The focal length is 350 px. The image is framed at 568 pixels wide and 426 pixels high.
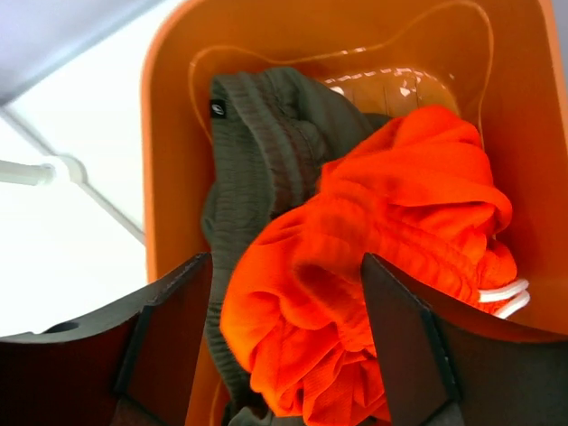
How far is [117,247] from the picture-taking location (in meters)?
0.416

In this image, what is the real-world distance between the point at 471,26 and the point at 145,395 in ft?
1.051

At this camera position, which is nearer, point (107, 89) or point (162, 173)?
point (162, 173)

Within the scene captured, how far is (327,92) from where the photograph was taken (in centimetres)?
30.5

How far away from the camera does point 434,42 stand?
31.3 cm

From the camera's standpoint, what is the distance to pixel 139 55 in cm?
45.9

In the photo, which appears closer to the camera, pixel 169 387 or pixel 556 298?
pixel 169 387

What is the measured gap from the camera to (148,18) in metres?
0.463

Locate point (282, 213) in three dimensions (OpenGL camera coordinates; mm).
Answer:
(-1, 0, -261)

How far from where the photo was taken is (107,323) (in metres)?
0.078

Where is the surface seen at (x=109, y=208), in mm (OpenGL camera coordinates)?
(-213, 5, -434)

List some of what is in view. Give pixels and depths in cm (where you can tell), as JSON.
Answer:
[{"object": "olive garment", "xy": [260, 148]}, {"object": "orange shorts", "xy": [395, 221]}, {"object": "orange bin", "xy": [165, 132], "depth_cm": 27.1}]

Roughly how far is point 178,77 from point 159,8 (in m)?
0.249

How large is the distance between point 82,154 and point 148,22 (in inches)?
7.61

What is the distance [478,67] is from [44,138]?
20.42 inches

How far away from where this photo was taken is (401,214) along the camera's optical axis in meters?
0.195

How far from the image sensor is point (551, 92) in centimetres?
21.1

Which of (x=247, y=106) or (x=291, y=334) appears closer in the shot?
(x=291, y=334)
